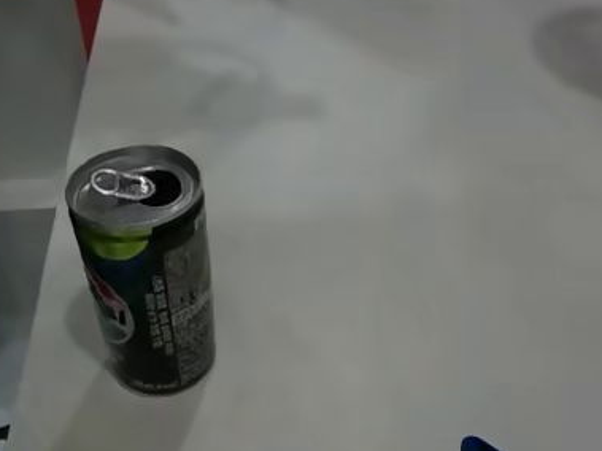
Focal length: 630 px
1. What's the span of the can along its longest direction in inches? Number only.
4.3
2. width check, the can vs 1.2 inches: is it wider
yes
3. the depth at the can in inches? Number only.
8.7
